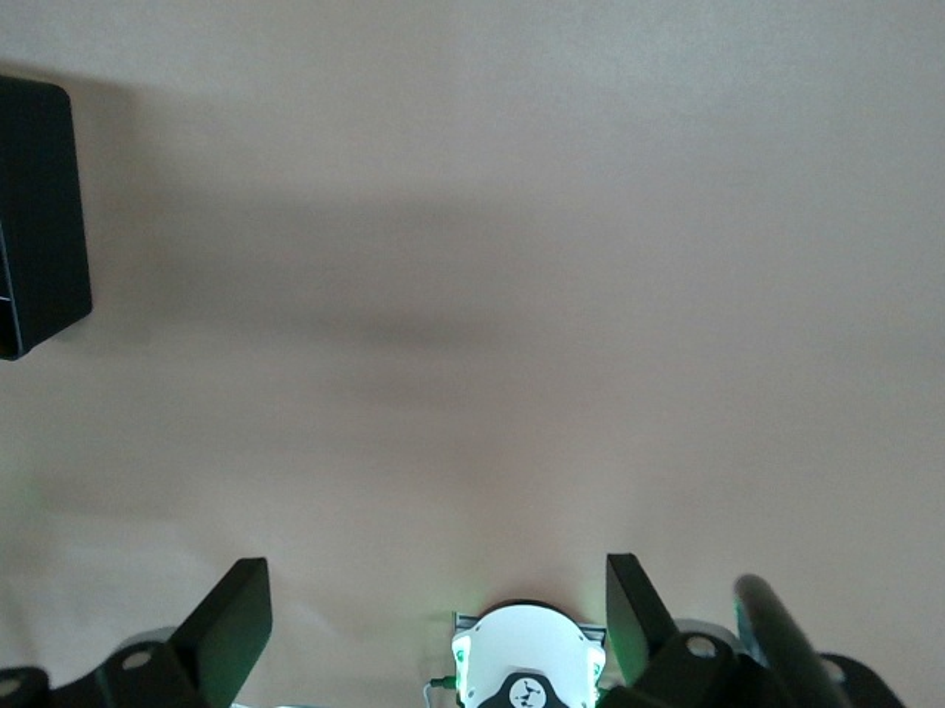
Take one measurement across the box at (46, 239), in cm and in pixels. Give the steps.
True span ≈ 22.6 cm
Edge pixels: (46, 83), (46, 339)
Span in pixels = 339 - 83 = 256 px
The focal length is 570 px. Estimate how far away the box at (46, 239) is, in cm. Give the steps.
Distance from the camera = focal length * true span / span in pixels = 570 * 22.6 / 256 = 50.3 cm
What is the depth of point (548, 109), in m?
0.479
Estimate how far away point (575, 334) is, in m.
0.553
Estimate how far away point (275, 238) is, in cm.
54.7
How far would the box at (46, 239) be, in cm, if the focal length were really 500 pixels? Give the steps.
Distance from the camera = focal length * true span / span in pixels = 500 * 22.6 / 256 = 44.1 cm
